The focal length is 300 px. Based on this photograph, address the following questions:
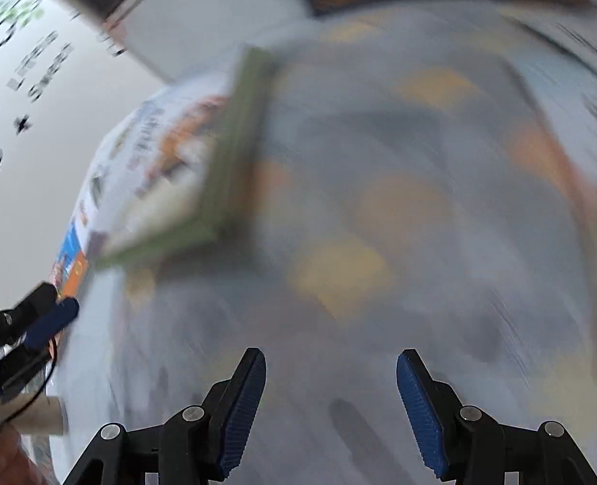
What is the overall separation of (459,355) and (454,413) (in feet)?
0.188

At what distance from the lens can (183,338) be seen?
0.197 m

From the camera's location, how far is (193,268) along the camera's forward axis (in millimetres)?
214

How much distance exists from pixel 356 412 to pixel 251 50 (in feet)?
1.080

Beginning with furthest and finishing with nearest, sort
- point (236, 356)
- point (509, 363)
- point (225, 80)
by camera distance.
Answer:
1. point (225, 80)
2. point (236, 356)
3. point (509, 363)

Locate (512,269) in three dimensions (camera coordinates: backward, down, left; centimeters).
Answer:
(-11.7, 1.0, -10.3)

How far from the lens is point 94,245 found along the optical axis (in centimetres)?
23.8

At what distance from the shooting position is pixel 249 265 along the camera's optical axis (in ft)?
0.622

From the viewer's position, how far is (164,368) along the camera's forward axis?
0.198m

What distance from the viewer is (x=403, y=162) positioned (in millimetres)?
166

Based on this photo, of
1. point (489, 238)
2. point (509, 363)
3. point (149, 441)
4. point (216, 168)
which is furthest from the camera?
point (216, 168)

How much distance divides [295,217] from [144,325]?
16.0 cm

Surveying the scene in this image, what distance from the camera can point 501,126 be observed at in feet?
0.470

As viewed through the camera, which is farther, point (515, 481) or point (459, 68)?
point (459, 68)

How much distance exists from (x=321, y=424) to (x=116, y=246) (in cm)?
20.9

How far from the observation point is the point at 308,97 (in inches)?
9.09

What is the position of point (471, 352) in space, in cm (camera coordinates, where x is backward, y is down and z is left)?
(-11.3, 4.9, -8.0)

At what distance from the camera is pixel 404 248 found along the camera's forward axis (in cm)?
14.7

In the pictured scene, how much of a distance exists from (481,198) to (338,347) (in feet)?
0.362

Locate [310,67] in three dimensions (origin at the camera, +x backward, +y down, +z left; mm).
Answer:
(-253, -171, -7)

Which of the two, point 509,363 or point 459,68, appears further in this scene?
point 459,68

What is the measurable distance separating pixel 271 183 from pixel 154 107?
0.243 meters

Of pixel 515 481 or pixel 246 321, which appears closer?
pixel 515 481
